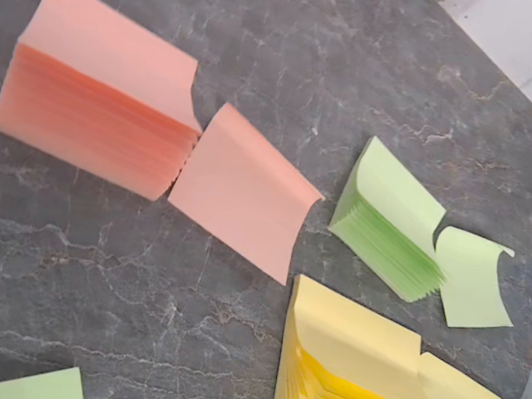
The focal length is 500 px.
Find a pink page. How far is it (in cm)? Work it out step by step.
Location: (238, 191)
Edge pixels: (221, 239), (282, 156)
Apparent span = √((282 − 221)² + (239 − 156)²) = 103 px
Physical span ≈ 5.7 cm
Depth = focal length × physical span ÷ apparent span = 500 × 5.7 ÷ 103 = 27.7 cm
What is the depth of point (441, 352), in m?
0.341
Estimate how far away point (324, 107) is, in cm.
32.6
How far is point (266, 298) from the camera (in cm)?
27.1
